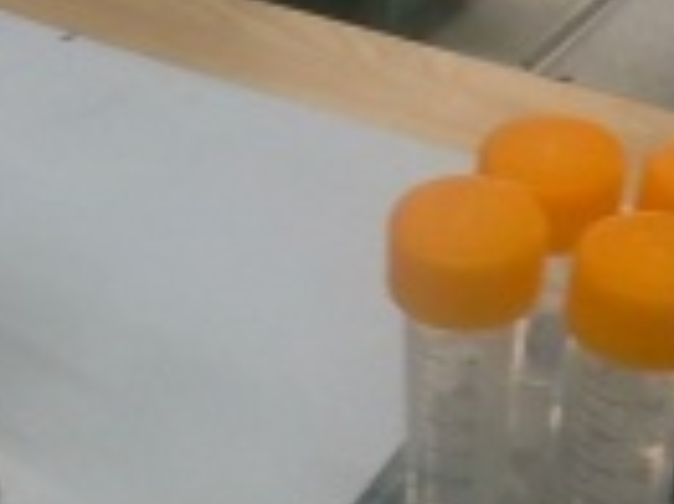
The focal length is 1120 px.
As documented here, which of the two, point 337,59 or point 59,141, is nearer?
point 59,141

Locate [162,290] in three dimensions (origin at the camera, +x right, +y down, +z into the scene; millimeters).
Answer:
(-55, 12, 344)

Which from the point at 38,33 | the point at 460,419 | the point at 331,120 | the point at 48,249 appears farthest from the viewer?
the point at 38,33

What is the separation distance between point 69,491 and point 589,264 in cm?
17.8

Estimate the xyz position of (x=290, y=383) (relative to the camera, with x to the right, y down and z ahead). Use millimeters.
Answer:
(-14, 37, 313)

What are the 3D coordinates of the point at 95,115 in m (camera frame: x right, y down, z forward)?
(-0.093, -0.052, 0.428)

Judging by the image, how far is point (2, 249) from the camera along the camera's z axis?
360 millimetres

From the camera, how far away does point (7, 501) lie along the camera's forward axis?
27.6 cm

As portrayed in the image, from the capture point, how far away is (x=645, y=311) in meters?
0.14

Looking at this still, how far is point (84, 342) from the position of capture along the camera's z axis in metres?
0.33

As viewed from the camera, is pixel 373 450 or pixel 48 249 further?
pixel 48 249

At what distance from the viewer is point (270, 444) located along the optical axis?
294mm

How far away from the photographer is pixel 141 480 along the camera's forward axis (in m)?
0.28

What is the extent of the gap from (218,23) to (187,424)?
0.28 meters

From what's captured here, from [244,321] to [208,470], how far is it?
2.35 inches

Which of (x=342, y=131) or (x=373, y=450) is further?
(x=342, y=131)

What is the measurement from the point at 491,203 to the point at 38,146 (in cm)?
29.0

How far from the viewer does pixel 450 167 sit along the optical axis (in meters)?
0.40

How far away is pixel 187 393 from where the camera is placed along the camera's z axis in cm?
30.9

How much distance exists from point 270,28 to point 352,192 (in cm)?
16.8

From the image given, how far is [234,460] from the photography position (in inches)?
11.38

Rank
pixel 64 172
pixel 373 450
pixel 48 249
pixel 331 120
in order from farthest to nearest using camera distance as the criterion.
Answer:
pixel 331 120, pixel 64 172, pixel 48 249, pixel 373 450

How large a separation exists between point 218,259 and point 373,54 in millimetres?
186
